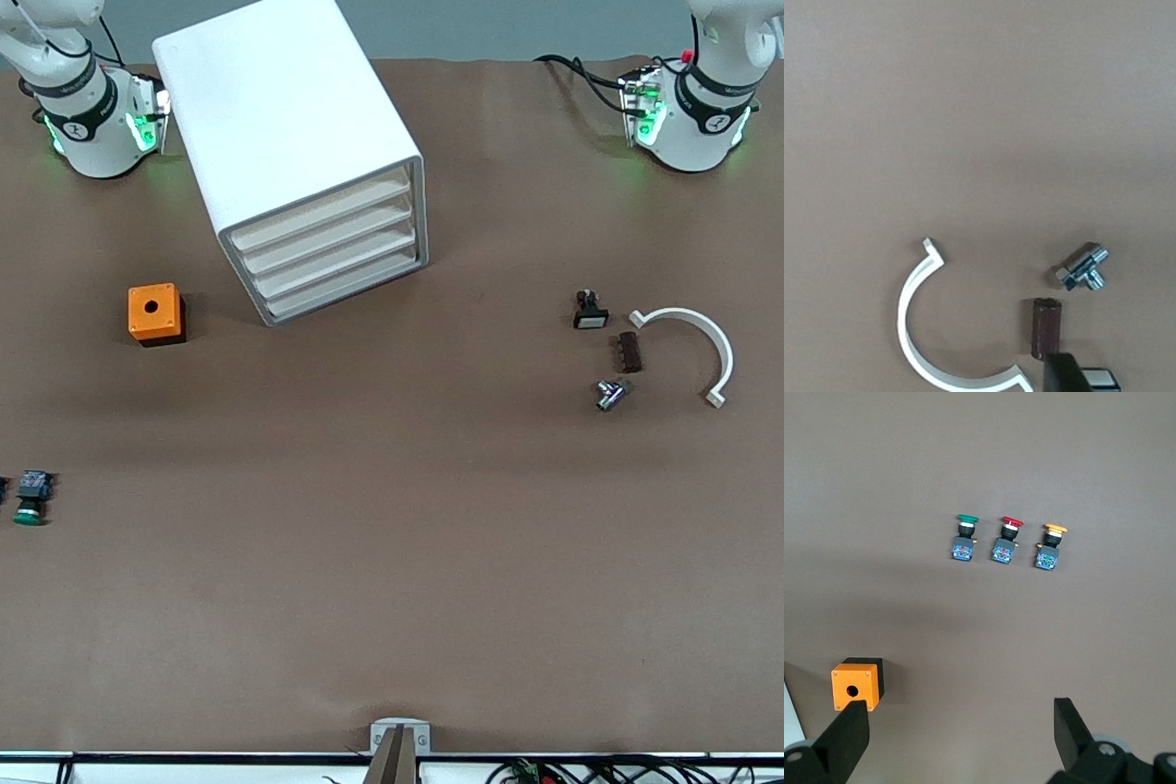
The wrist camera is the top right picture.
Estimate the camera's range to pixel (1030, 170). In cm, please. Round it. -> Approx. 60 cm.
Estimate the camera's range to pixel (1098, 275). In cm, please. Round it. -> Approx. 61 cm.
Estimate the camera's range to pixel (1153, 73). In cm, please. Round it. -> Approx. 60 cm.
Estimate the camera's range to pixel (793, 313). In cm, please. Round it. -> Approx. 59 cm.
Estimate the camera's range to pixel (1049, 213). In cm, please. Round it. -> Approx. 61 cm.
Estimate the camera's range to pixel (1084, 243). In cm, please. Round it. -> Approx. 62 cm.
